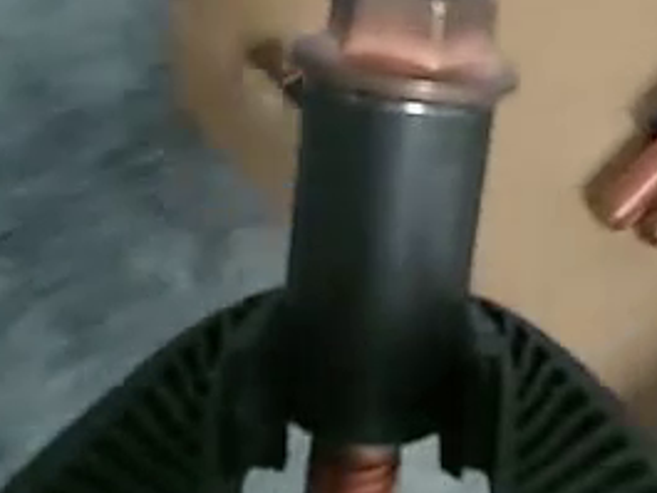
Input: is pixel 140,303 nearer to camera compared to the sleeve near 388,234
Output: no
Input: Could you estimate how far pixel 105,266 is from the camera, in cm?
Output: approximately 25.1 centimeters
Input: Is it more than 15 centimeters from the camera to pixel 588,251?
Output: yes
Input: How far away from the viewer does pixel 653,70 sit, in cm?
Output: approximately 28.6 centimeters
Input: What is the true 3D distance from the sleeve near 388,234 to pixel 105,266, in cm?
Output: approximately 14.8 centimeters
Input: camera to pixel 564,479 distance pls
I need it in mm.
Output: approximately 99 millimeters
